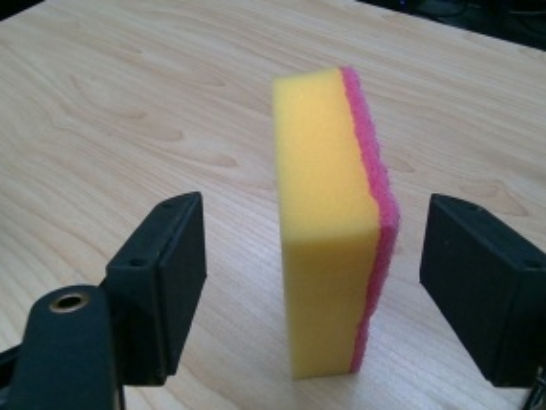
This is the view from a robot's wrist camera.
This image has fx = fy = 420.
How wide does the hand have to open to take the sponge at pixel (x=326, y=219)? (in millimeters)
29 millimeters
